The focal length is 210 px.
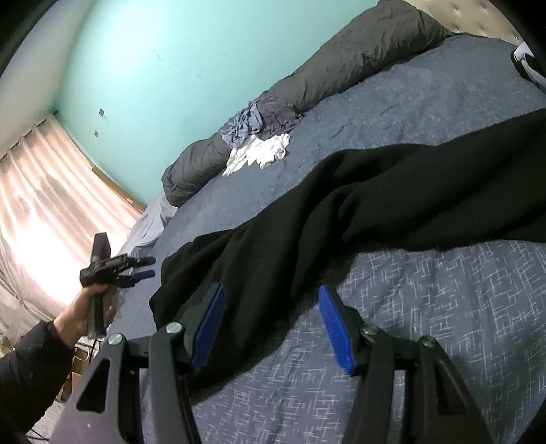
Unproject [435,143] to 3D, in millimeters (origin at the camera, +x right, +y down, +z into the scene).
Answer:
(234, -131, 211)

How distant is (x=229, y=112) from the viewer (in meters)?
1.133

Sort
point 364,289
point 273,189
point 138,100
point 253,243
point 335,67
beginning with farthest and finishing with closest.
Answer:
point 138,100, point 335,67, point 273,189, point 253,243, point 364,289

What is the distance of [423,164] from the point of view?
0.139 m

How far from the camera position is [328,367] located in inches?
6.11

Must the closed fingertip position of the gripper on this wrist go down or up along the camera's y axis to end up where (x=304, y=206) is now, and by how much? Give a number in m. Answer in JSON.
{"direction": "up", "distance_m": 0.066}

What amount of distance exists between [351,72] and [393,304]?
2.748 ft

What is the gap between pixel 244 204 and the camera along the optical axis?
53.9 centimetres

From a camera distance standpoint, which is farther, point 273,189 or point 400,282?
point 273,189

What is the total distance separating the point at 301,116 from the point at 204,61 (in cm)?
77.0

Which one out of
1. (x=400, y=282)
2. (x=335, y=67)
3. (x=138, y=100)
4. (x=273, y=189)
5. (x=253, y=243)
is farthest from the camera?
(x=138, y=100)

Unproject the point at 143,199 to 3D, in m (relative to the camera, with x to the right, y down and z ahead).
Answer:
(-1.325, -0.367, 1.857)

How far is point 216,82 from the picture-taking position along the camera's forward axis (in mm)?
991

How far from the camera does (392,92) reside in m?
0.402

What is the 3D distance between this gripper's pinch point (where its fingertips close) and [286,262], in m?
0.081

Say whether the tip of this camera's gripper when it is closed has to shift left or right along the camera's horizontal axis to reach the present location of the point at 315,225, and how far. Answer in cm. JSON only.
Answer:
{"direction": "right", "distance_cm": 4.2}

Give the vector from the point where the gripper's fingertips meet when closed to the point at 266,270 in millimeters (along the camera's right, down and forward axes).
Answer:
(-7, 0, 86)

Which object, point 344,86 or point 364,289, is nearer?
point 364,289

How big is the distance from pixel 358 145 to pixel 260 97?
726 millimetres

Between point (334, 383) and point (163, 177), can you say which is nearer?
point (334, 383)

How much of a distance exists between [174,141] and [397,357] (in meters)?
1.670

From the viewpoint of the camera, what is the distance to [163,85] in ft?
3.312

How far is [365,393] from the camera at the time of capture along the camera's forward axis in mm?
43

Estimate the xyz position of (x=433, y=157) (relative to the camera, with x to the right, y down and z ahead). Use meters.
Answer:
(0.139, -0.067, 0.132)

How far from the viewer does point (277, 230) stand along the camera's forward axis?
0.222 meters

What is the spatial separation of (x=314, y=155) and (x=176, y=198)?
106.6 centimetres

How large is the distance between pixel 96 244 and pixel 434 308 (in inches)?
21.45
